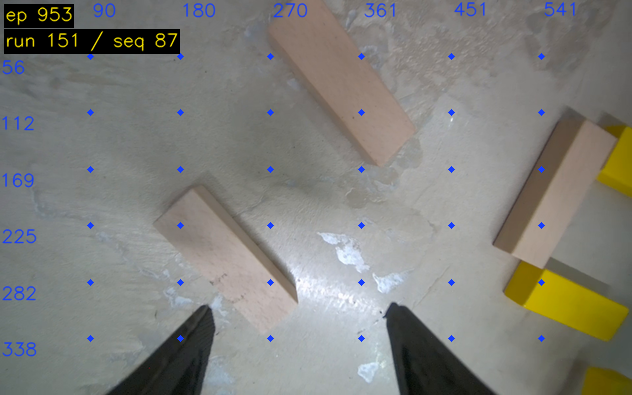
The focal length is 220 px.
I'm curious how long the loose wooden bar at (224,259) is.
Approximately 8.9 centimeters.
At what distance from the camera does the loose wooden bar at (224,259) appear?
Approximately 12.6 centimeters.
